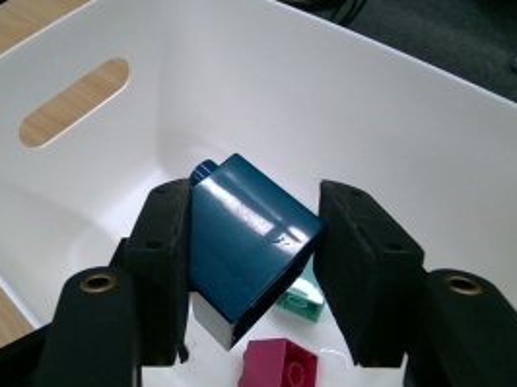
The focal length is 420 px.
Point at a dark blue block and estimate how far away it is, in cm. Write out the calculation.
Position in the image: (251, 242)
Edges: (193, 288), (283, 188)
Size in the image = sqrt((283 - 193)^2 + (288 - 188)^2) = 135 px
Actual size: about 3.1 cm
Distance = focal length * actual size / size in the image = 420 * 3.1 / 135 = 9.6 cm
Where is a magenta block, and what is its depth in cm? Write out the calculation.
Position in the image: (280, 376)
Edges: (243, 364), (316, 380)
Size in the image = sqrt((316 - 243)^2 + (380 - 364)^2) = 75 px
Actual size: about 4.2 cm
Distance = focal length * actual size / size in the image = 420 * 4.2 / 75 = 23.5 cm
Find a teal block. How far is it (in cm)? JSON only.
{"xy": [300, 300], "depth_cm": 25.9}
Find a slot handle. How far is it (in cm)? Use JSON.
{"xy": [74, 102], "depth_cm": 40.9}
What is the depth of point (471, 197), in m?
0.205
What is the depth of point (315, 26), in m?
0.208
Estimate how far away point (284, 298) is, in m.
0.268
